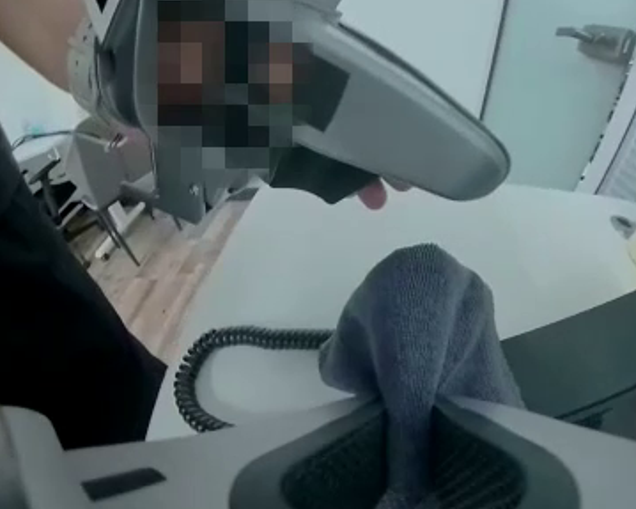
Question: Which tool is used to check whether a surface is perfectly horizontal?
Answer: A spirit level

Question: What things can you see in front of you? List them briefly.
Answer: Cloth, coiled cord, white table, chair, door, gripper parts

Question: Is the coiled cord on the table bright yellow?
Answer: No, the coiled cord is black.

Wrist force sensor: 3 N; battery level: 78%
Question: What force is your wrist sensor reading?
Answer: My wrist sensor is reading 3 N.

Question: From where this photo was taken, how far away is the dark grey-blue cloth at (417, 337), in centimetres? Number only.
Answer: 9.1

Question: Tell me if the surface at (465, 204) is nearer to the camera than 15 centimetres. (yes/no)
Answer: No

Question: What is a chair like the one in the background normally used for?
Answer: It is normally used for sitting on.

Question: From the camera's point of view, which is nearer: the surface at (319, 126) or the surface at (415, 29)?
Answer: surface at (319, 126)

